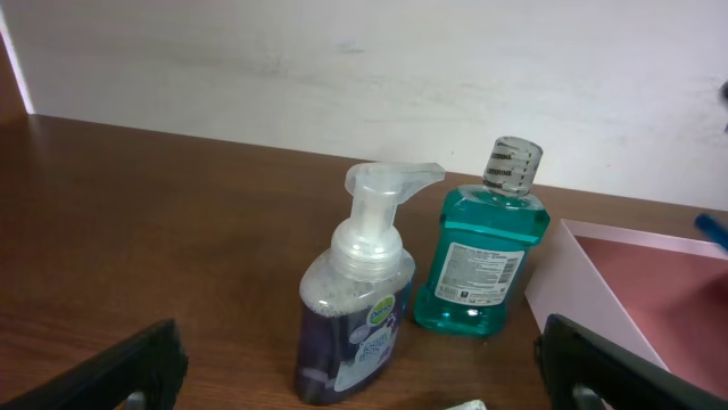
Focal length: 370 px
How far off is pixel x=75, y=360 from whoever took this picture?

25.5cm

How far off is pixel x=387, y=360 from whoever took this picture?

27.9cm

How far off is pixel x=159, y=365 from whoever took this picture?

8.4cm

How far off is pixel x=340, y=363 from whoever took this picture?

22.8cm

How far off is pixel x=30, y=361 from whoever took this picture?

25.1cm

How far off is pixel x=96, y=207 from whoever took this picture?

41.2cm

